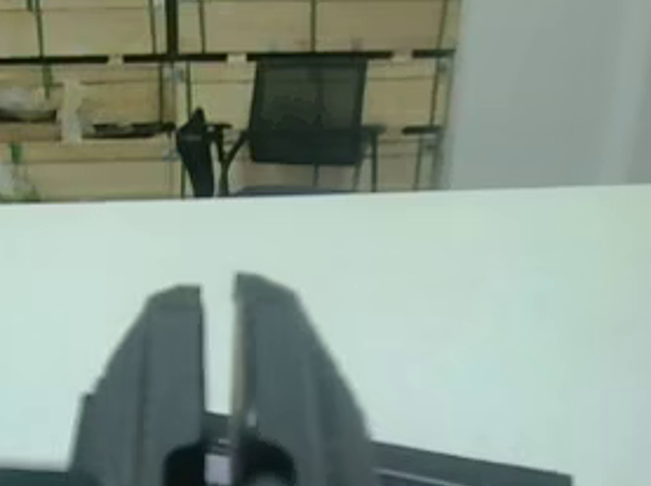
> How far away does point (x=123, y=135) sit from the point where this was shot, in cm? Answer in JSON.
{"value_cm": 289}
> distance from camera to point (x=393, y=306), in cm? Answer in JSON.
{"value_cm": 41}
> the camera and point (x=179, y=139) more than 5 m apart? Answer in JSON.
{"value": false}
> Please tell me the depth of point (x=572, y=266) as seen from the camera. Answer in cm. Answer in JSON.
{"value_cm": 49}
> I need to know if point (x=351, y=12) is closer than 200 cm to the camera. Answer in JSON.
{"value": false}
